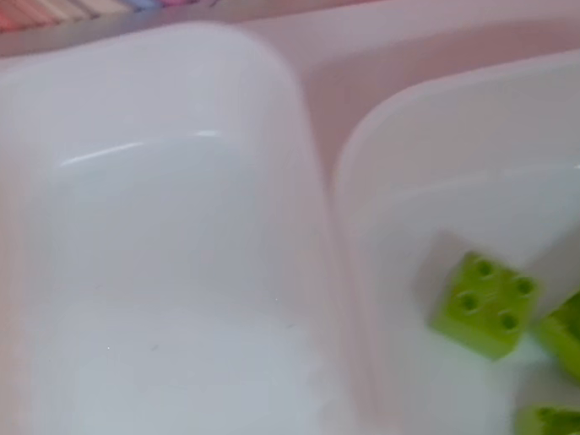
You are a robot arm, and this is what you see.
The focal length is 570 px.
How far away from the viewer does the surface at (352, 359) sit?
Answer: 204 mm
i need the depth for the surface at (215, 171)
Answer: 304 mm
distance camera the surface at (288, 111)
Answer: 250 mm
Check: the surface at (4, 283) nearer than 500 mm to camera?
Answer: yep
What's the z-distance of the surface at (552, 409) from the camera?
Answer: 243 mm
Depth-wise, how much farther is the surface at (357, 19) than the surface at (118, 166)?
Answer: 54 mm
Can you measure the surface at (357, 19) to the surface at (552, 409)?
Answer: 217 mm
